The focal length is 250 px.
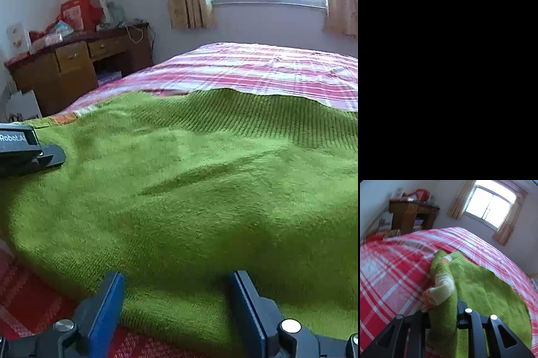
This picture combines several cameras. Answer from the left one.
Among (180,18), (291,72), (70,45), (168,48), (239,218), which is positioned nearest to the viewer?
(239,218)

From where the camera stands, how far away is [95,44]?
1565 mm

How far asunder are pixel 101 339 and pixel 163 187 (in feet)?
0.358

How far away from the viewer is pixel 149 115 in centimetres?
28.0

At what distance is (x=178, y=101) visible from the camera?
29.3 centimetres

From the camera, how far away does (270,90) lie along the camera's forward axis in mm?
380

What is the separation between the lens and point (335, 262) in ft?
0.346

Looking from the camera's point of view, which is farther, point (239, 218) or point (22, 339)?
point (239, 218)

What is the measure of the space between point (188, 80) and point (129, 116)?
23.3cm

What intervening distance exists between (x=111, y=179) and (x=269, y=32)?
81.25 inches

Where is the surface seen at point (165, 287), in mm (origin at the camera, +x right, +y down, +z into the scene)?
(-6, 53, 117)

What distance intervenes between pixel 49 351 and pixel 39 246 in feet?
0.329

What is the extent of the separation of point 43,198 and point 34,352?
0.139 metres

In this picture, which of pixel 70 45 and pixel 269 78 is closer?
pixel 269 78

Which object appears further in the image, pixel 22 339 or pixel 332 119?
pixel 332 119

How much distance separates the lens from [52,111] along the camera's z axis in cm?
153.5

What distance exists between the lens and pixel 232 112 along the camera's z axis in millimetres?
262

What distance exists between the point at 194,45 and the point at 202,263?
7.384 feet

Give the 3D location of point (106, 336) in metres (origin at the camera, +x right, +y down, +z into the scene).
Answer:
(-0.027, 0.058, 0.077)

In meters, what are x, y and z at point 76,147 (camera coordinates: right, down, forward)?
(-0.103, -0.034, 0.241)

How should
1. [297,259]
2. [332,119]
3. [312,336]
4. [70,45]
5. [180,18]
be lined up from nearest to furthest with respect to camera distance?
1. [312,336]
2. [297,259]
3. [332,119]
4. [70,45]
5. [180,18]

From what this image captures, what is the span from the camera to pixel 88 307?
0.082 metres

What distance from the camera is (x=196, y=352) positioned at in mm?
95
